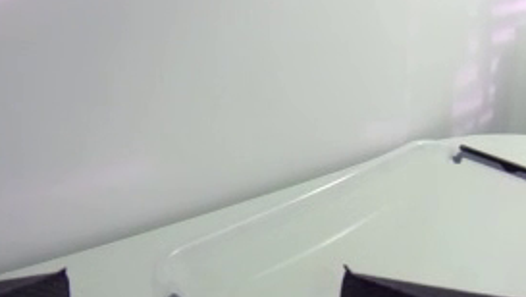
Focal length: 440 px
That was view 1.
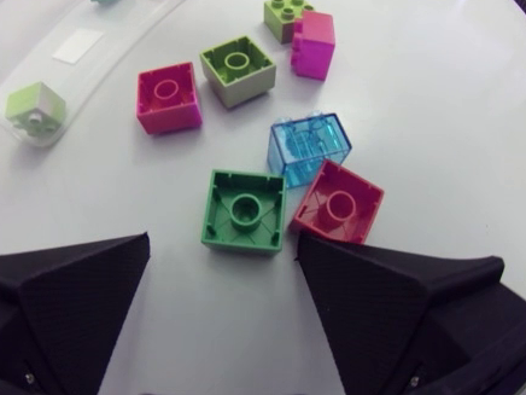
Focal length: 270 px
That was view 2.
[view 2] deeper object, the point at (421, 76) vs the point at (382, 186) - the point at (421, 76)
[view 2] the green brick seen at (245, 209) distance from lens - 11.6 cm
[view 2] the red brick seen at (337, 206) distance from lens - 12.1 cm
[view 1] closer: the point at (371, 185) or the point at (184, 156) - the point at (371, 185)
